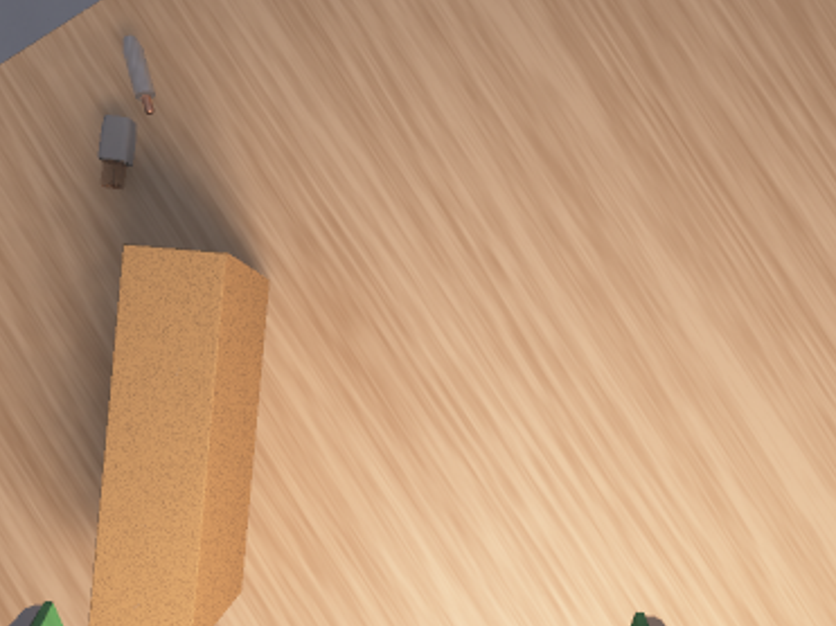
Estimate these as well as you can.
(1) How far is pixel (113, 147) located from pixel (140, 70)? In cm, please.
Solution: 4.9
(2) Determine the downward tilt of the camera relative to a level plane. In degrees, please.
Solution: 85
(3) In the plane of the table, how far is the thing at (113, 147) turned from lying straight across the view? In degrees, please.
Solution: 83
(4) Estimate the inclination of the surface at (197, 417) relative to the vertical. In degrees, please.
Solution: 89
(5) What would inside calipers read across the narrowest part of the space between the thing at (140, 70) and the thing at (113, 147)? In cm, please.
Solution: 0.8
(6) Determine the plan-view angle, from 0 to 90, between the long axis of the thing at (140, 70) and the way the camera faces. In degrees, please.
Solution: 18
